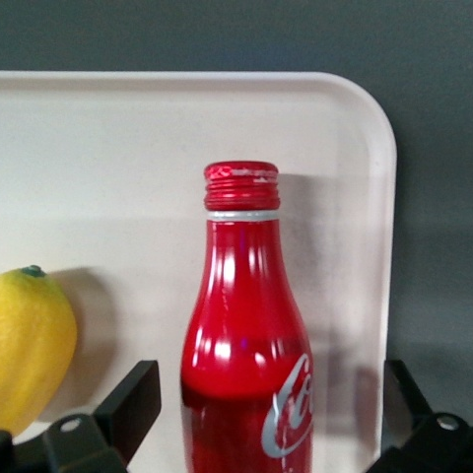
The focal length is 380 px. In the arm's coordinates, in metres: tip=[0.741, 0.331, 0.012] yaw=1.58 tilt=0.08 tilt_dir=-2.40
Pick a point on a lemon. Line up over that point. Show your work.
Lemon: pixel (15, 346)
Spot straight below the gripper: (267, 367)
Offset right in the image ~ -0.092 m
Offset up in the image ~ 0.016 m
Image right, in the arm's axes = (cos(yaw), sin(yaw)) = (cos(1.58), sin(1.58)) = (-0.009, 1.000)
Image up, in the arm's axes = (-sin(yaw), cos(yaw)) = (-1.000, -0.009)
Move = offset right * image right + offset up * image up = -0.092 * (-0.009, 1.000) + 0.016 * (-1.000, -0.009) = (-0.015, -0.092) m
New position = tip + move = (0.741, 0.331) + (-0.015, -0.092) = (0.726, 0.239) m
Distance to move = sqrt((-0.015)**2 + (-0.092)**2) = 0.093 m
Lined up to begin with (within 0.02 m)? 0.093 >= 0.02, so no
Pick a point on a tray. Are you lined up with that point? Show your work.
Tray: pixel (109, 168)
Spot straight below the gripper: (267, 367)
Offset right in the image ~ -0.074 m
Offset up in the image ~ 0.085 m
Image right, in the arm's axes = (cos(yaw), sin(yaw)) = (cos(1.58), sin(1.58)) = (-0.009, 1.000)
Image up, in the arm's axes = (-sin(yaw), cos(yaw)) = (-1.000, -0.009)
Move = offset right * image right + offset up * image up = -0.074 * (-0.009, 1.000) + 0.085 * (-1.000, -0.009) = (-0.084, -0.075) m
New position = tip + move = (0.741, 0.331) + (-0.084, -0.075) = (0.657, 0.256) m
Distance to move = sqrt((-0.084)**2 + (-0.075)**2) = 0.113 m
Lined up (within 0.02 m)? 0.113 >= 0.02, so no
